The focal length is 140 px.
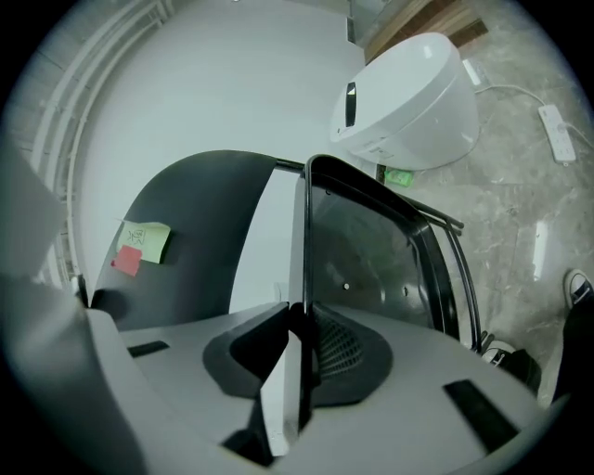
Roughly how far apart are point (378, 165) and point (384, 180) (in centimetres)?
11.8

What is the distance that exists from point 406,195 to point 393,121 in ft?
1.770

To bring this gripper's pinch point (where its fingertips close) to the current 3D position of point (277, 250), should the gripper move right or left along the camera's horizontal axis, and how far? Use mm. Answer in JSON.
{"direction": "left", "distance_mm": 117}

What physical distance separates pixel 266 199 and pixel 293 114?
57.5 centimetres

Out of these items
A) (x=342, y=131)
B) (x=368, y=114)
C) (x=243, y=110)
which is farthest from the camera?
(x=243, y=110)

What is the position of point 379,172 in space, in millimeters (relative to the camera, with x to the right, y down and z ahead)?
(585, -453, 881)

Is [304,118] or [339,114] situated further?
[304,118]

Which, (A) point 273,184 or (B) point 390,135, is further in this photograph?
(A) point 273,184

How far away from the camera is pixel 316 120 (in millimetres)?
749

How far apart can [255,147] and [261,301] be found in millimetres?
959

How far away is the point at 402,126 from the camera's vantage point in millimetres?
342

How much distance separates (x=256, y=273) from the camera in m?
0.818

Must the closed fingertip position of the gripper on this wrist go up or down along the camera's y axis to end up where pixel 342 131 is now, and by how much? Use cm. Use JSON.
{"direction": "up", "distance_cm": 51.8}

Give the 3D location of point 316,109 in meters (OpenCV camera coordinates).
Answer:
(0.119, -0.819, 0.737)

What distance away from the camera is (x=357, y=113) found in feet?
1.472

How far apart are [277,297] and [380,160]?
0.823 meters

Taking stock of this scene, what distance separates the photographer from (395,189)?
0.807 metres

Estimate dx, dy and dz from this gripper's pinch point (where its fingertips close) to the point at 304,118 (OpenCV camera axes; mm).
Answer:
(52, -788, 628)

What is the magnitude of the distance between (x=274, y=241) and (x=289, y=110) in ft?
2.720

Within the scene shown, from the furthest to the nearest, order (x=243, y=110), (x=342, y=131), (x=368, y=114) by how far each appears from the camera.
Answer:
(x=243, y=110) > (x=342, y=131) > (x=368, y=114)

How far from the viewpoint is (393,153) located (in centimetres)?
50.6

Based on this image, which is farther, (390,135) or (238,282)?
(238,282)

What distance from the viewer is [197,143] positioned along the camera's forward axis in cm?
64.0

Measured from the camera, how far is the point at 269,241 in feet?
2.677

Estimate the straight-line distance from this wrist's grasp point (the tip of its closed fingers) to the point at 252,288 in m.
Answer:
0.822

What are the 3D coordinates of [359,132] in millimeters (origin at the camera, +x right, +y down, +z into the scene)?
(243, -405, 455)

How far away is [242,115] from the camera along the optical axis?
665 mm
